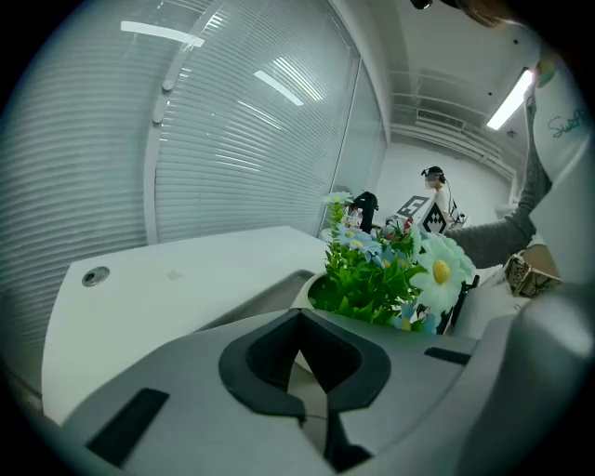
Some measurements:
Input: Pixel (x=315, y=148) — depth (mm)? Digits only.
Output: 782
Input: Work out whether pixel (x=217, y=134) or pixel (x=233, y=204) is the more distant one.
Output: pixel (x=233, y=204)
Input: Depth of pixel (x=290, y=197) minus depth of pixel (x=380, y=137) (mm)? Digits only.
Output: -1007
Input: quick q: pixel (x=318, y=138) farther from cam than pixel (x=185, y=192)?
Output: yes
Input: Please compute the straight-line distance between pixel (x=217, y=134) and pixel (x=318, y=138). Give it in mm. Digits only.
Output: 624
